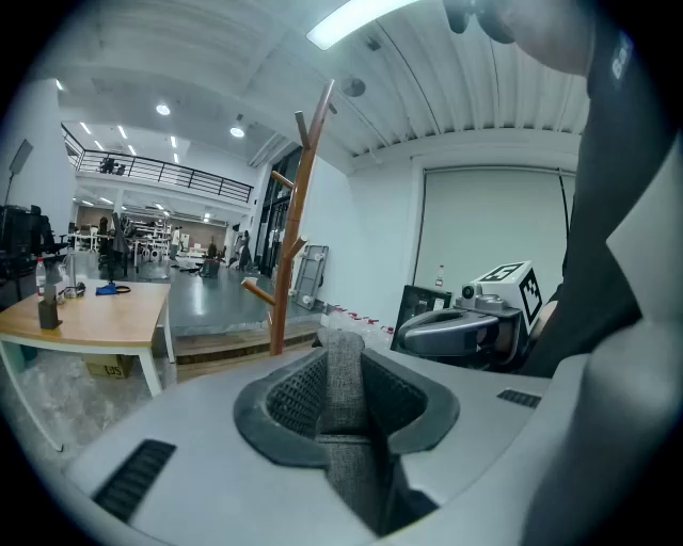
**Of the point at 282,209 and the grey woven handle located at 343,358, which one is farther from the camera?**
That would be the point at 282,209.

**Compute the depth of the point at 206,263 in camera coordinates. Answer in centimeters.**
It's about 323.1 cm away.

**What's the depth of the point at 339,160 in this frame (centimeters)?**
About 218.1 cm from the camera.

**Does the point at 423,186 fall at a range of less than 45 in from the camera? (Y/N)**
N

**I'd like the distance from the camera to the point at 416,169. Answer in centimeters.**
179.3 cm from the camera.

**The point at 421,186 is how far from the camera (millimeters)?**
The point at 421,186 sits about 1835 mm away.

